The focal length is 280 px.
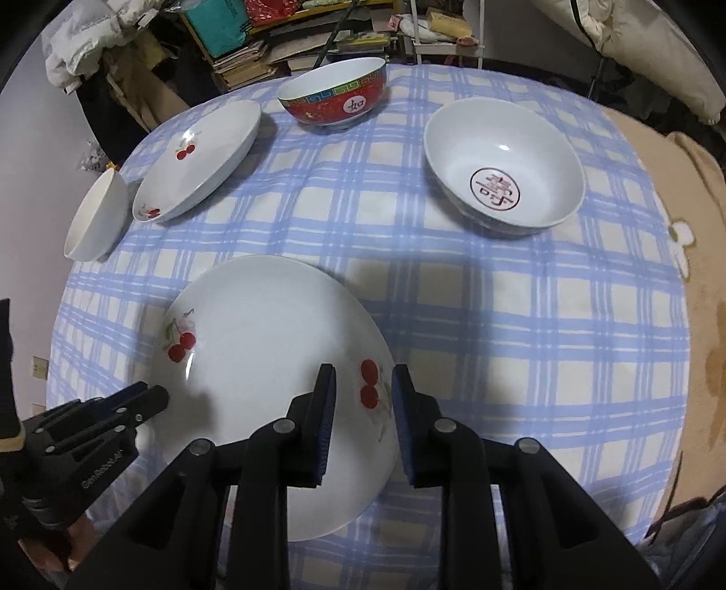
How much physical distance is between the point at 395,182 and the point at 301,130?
135mm

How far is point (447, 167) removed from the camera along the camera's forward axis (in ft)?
0.602

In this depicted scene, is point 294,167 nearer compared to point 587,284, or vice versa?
point 587,284

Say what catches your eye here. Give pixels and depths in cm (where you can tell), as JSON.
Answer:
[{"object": "beige cover", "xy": [699, 227]}, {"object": "red character", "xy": [496, 189], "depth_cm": 18.1}]

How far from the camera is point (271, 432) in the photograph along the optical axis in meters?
0.076

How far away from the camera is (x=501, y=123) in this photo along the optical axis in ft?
0.533

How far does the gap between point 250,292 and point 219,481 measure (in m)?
0.125

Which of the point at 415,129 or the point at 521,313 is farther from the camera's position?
the point at 415,129

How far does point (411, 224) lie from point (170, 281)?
219mm

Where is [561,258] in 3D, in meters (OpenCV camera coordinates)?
(0.142, -0.031, 0.161)

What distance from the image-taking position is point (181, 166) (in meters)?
0.276

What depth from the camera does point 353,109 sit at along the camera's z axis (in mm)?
205

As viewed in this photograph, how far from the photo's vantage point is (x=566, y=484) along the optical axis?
47 mm

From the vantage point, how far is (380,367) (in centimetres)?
14.3

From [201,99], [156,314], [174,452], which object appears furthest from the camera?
[201,99]

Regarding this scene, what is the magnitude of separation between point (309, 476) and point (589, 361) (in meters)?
0.180

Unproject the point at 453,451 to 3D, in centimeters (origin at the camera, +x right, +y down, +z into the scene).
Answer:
(2.5, 4.2, 6.7)

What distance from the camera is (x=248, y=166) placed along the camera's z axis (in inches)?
9.55
